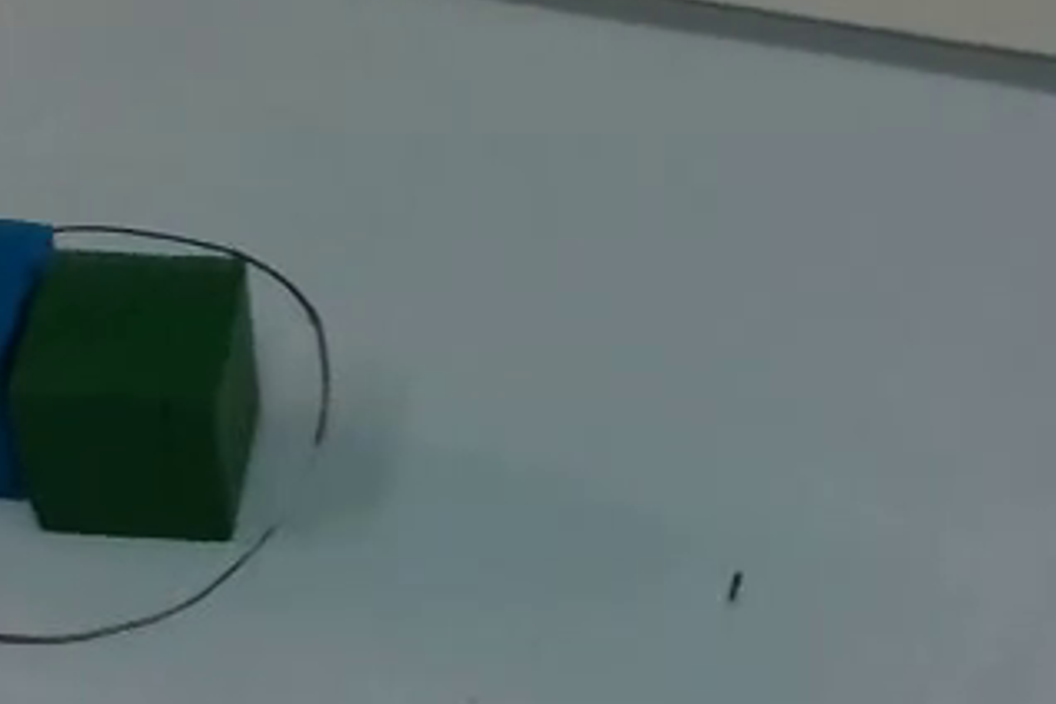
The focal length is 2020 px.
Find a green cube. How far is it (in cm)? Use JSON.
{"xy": [137, 363], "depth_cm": 46.2}
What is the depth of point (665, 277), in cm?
54.8
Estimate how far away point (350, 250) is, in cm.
56.1
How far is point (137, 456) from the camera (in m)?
0.470
